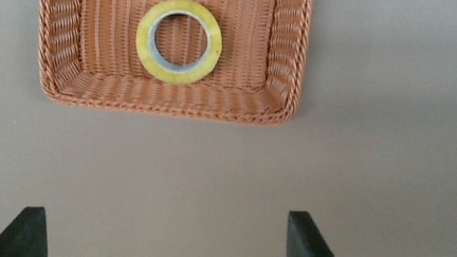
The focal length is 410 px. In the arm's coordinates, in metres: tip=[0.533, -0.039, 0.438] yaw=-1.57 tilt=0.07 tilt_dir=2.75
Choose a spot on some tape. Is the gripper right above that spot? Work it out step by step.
Tape: pixel (165, 71)
Spot straight below the gripper: (194, 80)
Gap right in the picture: about -0.037 m
Gap up in the picture: about 0.013 m
Picture right, in the arm's axes = (cos(yaw), sin(yaw)) = (cos(-1.57), sin(-1.57)) = (0.001, -1.000)
Picture up, in the arm's axes = (-sin(yaw), cos(yaw)) = (1.000, 0.001)
Move = gap right * picture right + gap up * picture up = -0.037 * (0.001, -1.000) + 0.013 * (1.000, 0.001) = (0.013, 0.037) m
Target = tip + move = (0.533, -0.039) + (0.013, 0.037) = (0.546, -0.002) m
Distance to move = sqrt(0.013^2 + 0.037^2) = 0.039 m
Lined up (within 0.02 m)? 0.039 >= 0.02, so no
